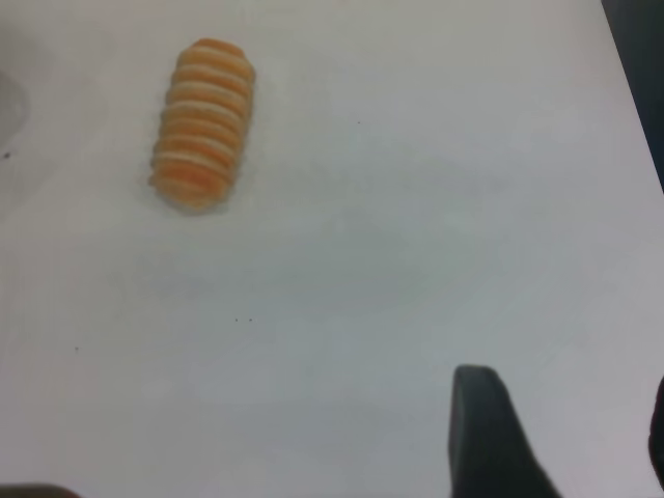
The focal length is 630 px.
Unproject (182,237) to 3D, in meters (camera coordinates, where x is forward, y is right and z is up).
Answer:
(0.462, -0.106, 0.013)

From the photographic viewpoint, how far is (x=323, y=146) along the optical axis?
0.502m

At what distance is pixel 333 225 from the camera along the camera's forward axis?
472mm

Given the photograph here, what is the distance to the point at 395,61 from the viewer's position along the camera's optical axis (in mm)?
544

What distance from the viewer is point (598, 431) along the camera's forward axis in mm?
415

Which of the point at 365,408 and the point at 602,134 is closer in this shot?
the point at 365,408

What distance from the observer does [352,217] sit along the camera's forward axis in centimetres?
47.5

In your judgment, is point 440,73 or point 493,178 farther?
point 440,73

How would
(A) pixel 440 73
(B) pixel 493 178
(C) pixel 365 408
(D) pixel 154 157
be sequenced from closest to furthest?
(C) pixel 365 408 < (D) pixel 154 157 < (B) pixel 493 178 < (A) pixel 440 73

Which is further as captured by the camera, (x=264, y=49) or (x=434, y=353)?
(x=264, y=49)

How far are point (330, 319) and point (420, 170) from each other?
0.144 m

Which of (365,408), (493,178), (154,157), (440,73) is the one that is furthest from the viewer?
(440,73)

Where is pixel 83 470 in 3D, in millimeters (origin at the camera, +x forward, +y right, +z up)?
(391, -149, -133)

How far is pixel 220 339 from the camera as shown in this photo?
0.430 m

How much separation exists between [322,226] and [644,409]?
0.827 ft

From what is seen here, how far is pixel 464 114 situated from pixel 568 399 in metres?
0.239

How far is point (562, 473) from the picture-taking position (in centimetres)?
40.2

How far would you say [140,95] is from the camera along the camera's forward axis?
1.697ft

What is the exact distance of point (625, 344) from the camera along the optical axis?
44.1 cm

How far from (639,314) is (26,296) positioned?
0.428 meters

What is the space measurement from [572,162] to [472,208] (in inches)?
3.71

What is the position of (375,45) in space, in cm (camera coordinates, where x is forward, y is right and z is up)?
(55.1, 4.2, 18.2)

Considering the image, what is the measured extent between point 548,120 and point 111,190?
13.86 inches
